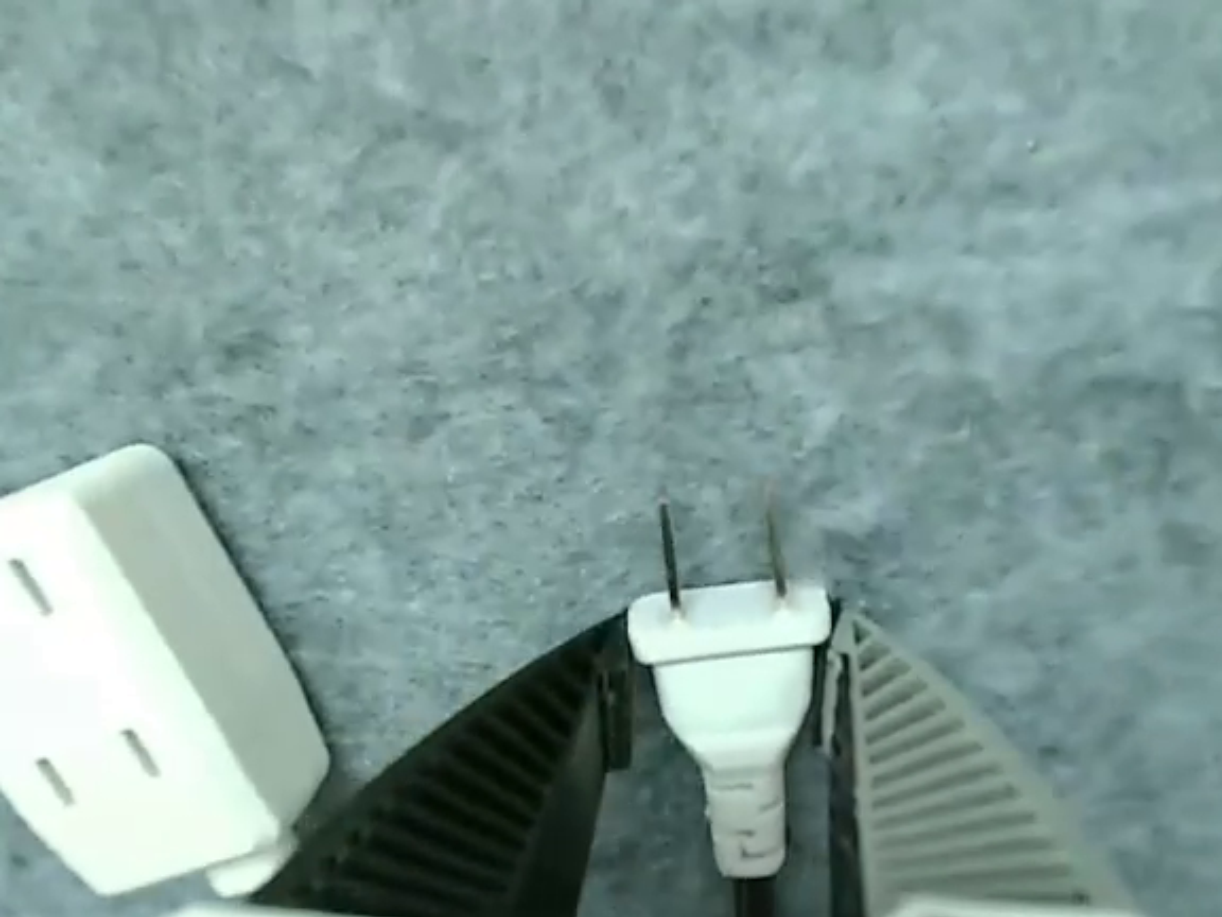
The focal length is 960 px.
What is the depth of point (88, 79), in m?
0.103
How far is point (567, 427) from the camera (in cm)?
11.5
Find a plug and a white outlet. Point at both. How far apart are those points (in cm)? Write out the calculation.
Plug: pixel (732, 688), depth ≈ 11.7 cm
White outlet: pixel (130, 676), depth ≈ 10.7 cm
Difference in the image plane ≈ 6.8 cm
Depth difference = 11.7 − 10.7 = 1.0 cm
Distance = √(difference in the image plane² + depth difference²) = √(6.8² + 1.0²) = 6.9 cm
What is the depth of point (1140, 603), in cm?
12.3
